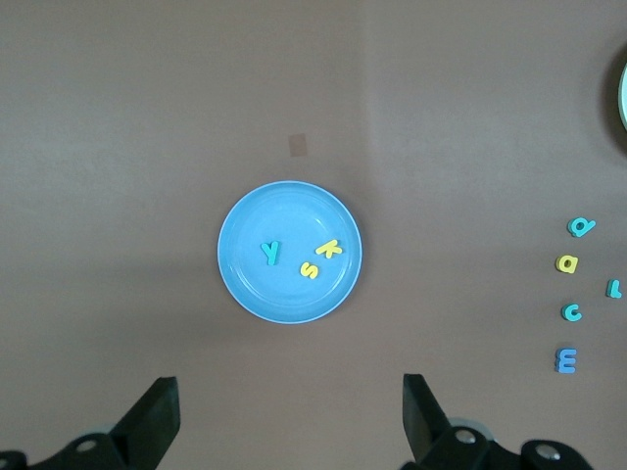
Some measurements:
Q1. What is the true 3D distance from point [229, 54] to point [348, 120] in mm?
A1. Approx. 184 millimeters

Q2. how far away is the point at pixel [256, 219] from the camera in this shot
(in mm)
A2. Approx. 528 millimeters

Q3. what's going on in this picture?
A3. a top-down view of a brownish-grey surface with a plate holding a few colourful toy letters, more letters off to the right, and black gripper parts at the bottom edge.

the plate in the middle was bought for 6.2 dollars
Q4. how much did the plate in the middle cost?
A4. 6.2 dollars

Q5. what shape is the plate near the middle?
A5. round

Q6. How much distance lies between the point at pixel [256, 219] and point [66, 258], point to point in mm?
A6. Approx. 284 millimeters

